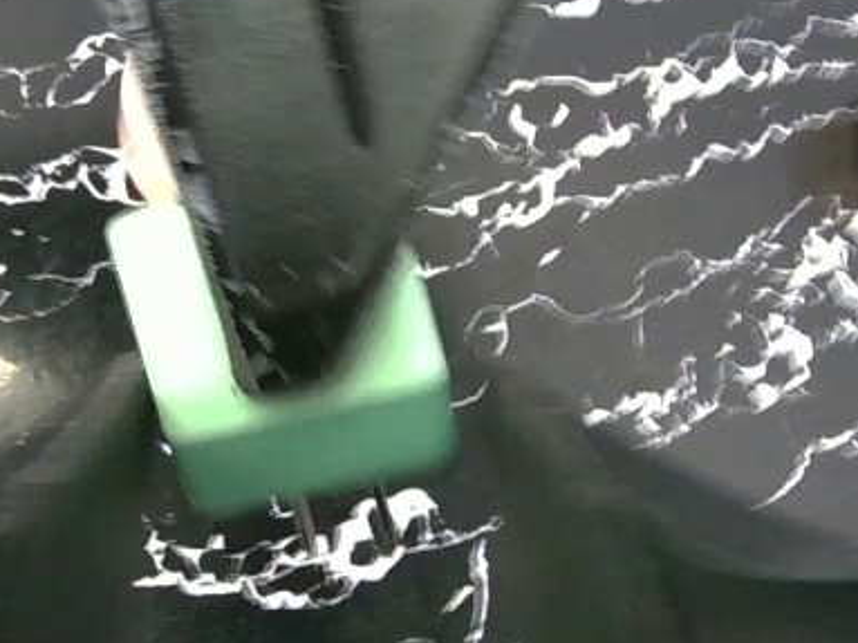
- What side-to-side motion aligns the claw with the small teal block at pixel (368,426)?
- 0.7cm to the right
